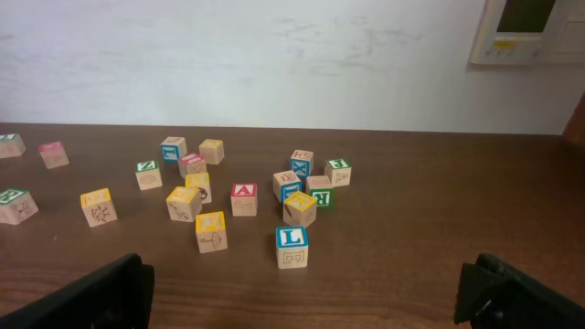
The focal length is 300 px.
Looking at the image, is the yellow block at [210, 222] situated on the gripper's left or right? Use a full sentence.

To grasp the yellow block at [210, 222], the jaws have to slide left.

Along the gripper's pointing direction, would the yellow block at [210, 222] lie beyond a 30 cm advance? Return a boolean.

false

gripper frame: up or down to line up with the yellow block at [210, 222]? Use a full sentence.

For pointing at the yellow block at [210, 222], the required vertical shift in the tool frame is down.

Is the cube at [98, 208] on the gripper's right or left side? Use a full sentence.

Compared with the jaws, the cube at [98, 208] is off to the left.

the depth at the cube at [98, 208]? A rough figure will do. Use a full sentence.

The distance from the camera to the cube at [98, 208] comes out to 35 cm.

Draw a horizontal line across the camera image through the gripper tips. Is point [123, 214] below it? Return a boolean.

False.

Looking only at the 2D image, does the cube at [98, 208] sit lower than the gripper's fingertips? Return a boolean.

False.

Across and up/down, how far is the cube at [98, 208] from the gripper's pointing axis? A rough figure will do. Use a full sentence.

To center the cube at [98, 208] on the tool axis, the gripper moves 23 cm left and 13 cm down.

